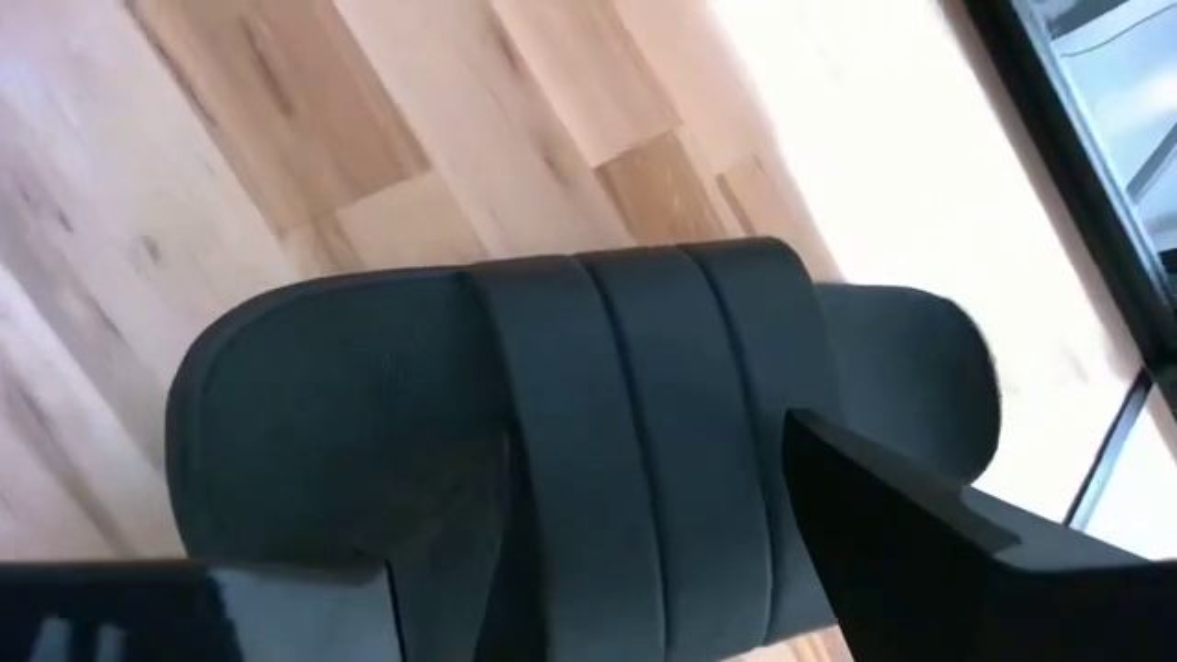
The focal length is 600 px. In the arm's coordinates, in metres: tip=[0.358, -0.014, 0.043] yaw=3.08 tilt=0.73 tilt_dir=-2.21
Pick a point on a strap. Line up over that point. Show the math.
Strap: pixel (644, 422)
Where the gripper would land: (650, 434)
Error right in the picture ≈ 0.000 m
Error up in the picture ≈ 0.002 m
Picture right, in the arm's axes = (cos(yaw), sin(yaw)) = (cos(3.08), sin(3.08)) = (-0.998, 0.062)
Picture up, in the arm's axes = (-sin(yaw), cos(yaw)) = (-0.062, -0.998)
Move = error right × picture right + error up × picture up = 0.000 × (-0.998, 0.062) + 0.002 × (-0.062, -0.998) = (0.000, -0.002) m
Goal = tip + move = (0.358, -0.014) + (0.000, -0.002) = (0.358, -0.016) m
Length of the move = √(0.000² + (-0.002)²) = 0.002 m
Lined up before the move (within 0.02 m)? 0.002 < 0.02, so yes
